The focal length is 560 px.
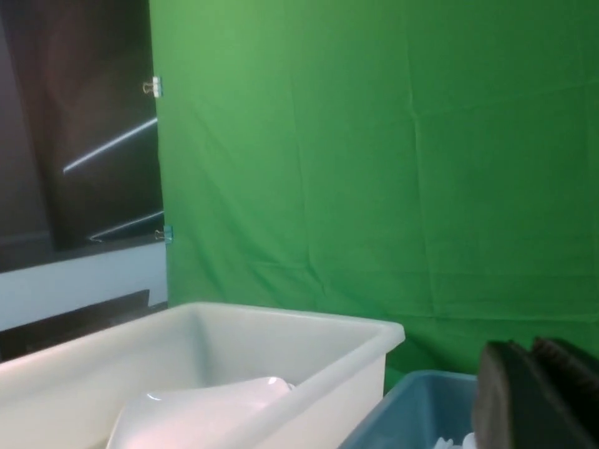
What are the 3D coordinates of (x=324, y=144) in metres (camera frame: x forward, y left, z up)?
(0.794, -0.035, 0.112)

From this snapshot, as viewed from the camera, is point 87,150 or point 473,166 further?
point 87,150

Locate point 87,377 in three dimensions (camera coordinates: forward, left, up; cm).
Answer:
(75.9, 28.1, -20.4)

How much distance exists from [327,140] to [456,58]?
0.680 ft

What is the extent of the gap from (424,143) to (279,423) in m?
0.383

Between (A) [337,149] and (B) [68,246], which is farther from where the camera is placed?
(B) [68,246]

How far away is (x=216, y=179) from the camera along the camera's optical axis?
928mm

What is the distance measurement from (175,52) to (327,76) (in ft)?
1.007

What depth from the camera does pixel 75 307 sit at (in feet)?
7.466

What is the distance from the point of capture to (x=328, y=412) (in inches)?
23.48

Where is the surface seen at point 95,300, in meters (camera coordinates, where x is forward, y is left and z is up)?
(2.359, 0.838, -0.313)

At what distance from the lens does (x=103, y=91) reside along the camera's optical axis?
197.7 cm

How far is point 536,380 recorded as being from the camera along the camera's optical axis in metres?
0.094

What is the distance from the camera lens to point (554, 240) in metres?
0.624

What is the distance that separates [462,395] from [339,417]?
0.164 meters

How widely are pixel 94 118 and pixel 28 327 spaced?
803mm

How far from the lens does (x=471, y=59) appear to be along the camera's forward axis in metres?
0.654

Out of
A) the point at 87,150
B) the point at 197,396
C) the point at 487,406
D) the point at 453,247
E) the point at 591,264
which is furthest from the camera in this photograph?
the point at 87,150

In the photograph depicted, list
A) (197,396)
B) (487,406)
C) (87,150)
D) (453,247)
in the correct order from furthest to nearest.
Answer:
1. (87,150)
2. (197,396)
3. (453,247)
4. (487,406)

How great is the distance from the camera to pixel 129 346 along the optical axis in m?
0.819

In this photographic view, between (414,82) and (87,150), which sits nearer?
(414,82)

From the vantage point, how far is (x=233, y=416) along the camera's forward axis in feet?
2.467

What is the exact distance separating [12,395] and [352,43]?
602 mm
